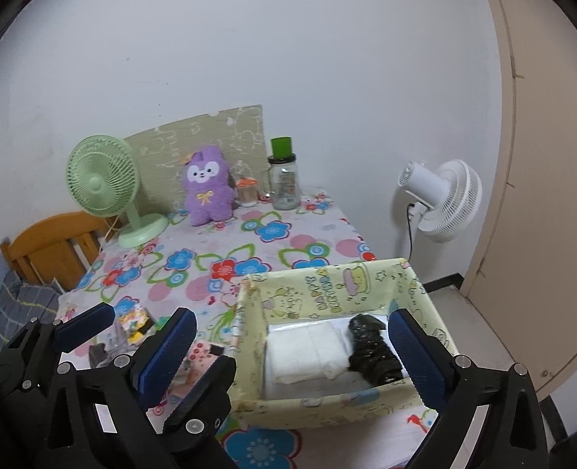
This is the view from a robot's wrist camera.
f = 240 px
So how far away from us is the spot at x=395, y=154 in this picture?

Approximately 74 cm.

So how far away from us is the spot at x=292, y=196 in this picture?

Approximately 61 cm.

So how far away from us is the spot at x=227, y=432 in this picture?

Approximately 19 cm.

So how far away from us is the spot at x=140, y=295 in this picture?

Approximately 39 cm.

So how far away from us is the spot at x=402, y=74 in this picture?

Approximately 60 cm.

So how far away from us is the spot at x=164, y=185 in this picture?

Approximately 68 cm.

